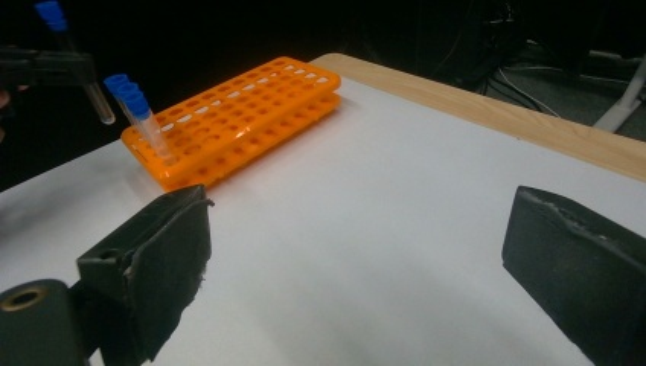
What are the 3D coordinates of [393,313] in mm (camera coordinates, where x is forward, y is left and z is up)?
(232, -50, -92)

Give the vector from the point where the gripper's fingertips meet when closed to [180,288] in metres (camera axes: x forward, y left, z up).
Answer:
(-0.037, 0.041, -0.018)

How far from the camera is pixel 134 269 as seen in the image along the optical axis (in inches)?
2.37

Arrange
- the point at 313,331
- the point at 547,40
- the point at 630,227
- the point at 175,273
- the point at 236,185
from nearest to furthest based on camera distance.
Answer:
the point at 175,273 < the point at 313,331 < the point at 630,227 < the point at 236,185 < the point at 547,40

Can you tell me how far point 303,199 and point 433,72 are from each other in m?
1.371

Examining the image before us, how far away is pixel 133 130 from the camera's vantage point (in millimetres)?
370

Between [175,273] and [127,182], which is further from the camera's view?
[127,182]

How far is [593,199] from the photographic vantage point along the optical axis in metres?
0.282

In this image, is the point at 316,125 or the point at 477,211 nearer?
the point at 477,211

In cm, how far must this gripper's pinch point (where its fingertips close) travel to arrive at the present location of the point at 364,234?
18.0

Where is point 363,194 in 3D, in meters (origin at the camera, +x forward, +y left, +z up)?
(0.322, -0.040, -0.012)

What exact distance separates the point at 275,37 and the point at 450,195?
1.183 meters

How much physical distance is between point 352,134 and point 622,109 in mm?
1494

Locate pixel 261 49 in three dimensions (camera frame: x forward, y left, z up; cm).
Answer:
(125.6, 23.2, 50.5)

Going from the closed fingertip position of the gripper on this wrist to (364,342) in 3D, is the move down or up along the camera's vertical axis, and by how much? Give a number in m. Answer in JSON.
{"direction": "down", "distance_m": 0.100}

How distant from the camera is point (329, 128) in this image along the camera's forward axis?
413mm

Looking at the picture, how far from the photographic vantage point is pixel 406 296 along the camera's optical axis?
240mm

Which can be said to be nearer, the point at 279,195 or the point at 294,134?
the point at 279,195

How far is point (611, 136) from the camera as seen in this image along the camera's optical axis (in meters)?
0.366

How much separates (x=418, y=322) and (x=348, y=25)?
1.502 metres

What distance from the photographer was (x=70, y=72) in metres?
0.300

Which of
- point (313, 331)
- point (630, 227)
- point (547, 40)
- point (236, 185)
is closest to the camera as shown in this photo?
point (313, 331)

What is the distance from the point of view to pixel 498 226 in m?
0.274

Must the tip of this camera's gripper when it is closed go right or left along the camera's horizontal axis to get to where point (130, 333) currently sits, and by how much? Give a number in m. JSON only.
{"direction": "left", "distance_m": 0.045}

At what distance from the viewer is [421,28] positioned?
1392 mm

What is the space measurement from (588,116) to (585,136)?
1.304 meters

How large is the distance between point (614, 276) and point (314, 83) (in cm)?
37.8
